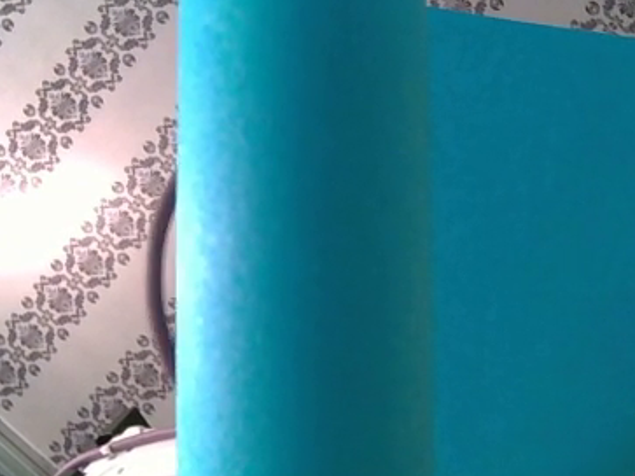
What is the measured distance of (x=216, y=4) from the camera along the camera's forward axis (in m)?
0.06

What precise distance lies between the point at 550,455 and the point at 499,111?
3.19 inches

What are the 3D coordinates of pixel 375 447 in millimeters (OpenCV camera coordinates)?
(4, 16, 52)

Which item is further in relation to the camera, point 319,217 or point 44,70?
point 44,70

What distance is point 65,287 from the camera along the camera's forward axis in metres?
0.85

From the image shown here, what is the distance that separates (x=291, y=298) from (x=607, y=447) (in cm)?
13.7

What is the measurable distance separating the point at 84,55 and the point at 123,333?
341mm

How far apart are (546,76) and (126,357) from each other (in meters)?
0.77

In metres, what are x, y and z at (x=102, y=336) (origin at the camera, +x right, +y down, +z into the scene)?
(-0.267, 0.123, 0.842)

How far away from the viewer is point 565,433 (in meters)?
0.16

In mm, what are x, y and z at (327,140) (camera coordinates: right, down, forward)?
(1, -8, 55)

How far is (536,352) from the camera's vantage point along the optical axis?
0.16 m

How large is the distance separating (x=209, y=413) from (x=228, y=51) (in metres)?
0.03

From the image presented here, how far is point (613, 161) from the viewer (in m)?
0.15

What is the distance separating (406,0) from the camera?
2.39 inches

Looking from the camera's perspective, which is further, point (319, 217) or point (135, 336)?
point (135, 336)

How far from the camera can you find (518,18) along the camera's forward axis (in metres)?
0.77

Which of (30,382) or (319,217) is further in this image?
(30,382)

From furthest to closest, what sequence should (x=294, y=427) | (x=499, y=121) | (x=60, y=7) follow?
(x=60, y=7) → (x=499, y=121) → (x=294, y=427)

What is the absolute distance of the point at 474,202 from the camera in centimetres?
14.6

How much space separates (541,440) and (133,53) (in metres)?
0.76

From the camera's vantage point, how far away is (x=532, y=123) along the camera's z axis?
0.476ft

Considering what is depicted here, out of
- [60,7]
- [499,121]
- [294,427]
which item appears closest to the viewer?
[294,427]
